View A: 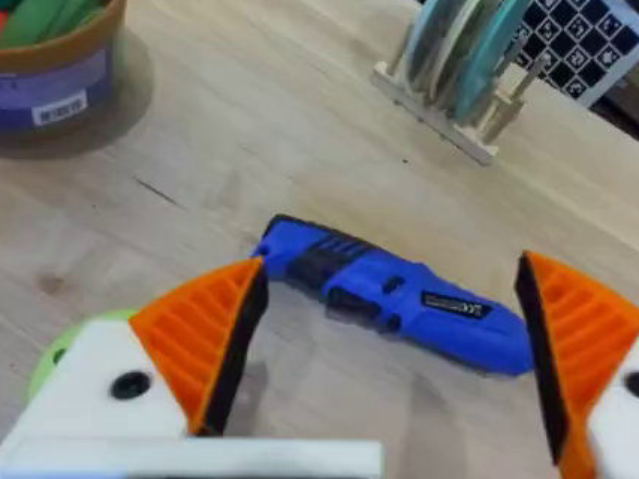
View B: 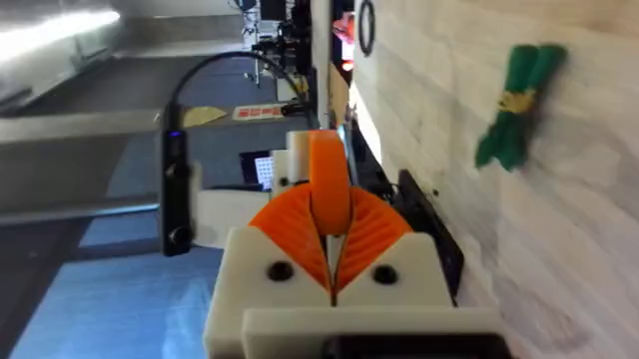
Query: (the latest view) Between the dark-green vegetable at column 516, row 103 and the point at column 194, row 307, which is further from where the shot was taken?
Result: The point at column 194, row 307.
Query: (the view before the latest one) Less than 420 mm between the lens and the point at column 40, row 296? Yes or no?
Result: Yes.
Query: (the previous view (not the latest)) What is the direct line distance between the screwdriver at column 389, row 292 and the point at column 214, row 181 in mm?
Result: Approximately 148 mm.
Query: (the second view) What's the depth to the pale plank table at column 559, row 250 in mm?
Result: Approximately 250 mm.
